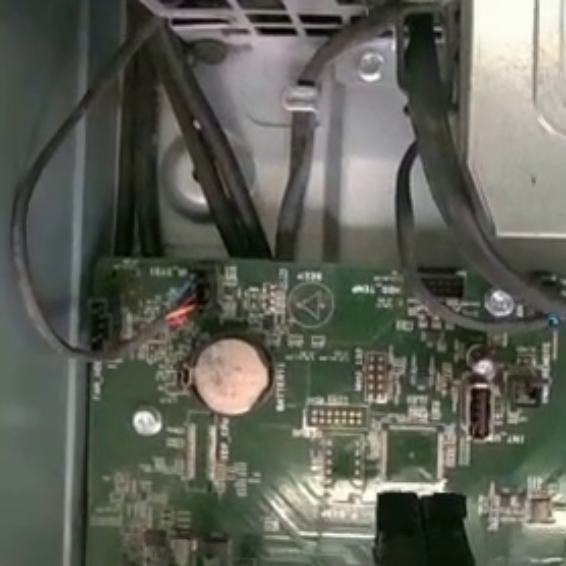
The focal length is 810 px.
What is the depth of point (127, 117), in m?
0.23
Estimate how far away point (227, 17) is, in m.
0.21
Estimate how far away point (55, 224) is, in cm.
20.1
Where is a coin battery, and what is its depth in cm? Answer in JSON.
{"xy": [229, 371], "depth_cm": 21.2}
